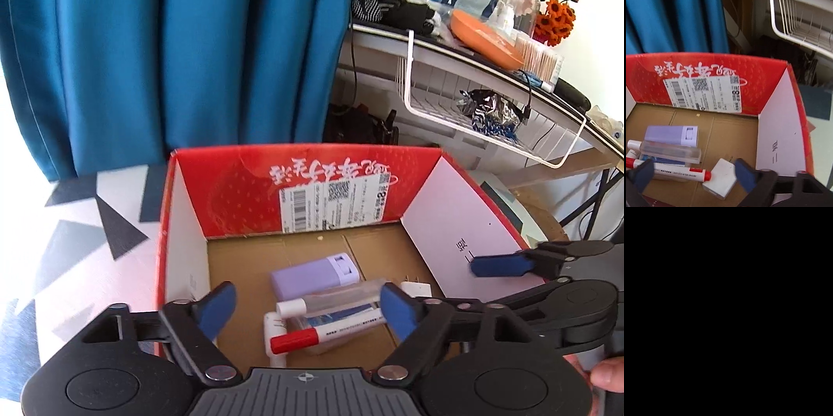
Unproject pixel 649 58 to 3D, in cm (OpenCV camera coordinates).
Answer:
(-12.5, -7.6, 24.6)

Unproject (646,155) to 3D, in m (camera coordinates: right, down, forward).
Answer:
(-0.118, 0.074, 0.216)

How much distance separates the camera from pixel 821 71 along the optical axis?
2.482 ft

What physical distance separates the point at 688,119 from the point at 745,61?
14.8 cm

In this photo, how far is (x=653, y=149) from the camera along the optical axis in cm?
21.5

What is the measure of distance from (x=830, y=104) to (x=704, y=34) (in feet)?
1.106

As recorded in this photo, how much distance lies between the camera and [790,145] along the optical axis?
167 millimetres

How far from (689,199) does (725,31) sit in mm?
321

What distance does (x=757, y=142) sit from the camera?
275mm

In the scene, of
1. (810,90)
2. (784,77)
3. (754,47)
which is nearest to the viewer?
(784,77)

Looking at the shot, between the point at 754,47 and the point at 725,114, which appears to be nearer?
the point at 725,114

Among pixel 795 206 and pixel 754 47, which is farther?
pixel 754 47

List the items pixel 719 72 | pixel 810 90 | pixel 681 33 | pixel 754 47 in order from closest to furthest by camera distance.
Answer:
pixel 719 72 < pixel 681 33 < pixel 810 90 < pixel 754 47

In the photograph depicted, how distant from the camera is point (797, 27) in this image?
0.754 metres

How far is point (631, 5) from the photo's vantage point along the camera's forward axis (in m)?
0.288

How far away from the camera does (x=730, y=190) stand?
21.5 centimetres

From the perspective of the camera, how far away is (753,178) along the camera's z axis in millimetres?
91

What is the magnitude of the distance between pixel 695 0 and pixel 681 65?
0.504 feet

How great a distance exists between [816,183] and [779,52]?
0.629 metres

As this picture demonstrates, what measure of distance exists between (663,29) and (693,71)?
0.168 metres

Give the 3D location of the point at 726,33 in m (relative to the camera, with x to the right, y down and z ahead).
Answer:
(-0.001, -0.151, 0.347)

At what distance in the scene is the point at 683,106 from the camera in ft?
1.010

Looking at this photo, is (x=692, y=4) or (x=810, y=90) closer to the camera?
(x=692, y=4)
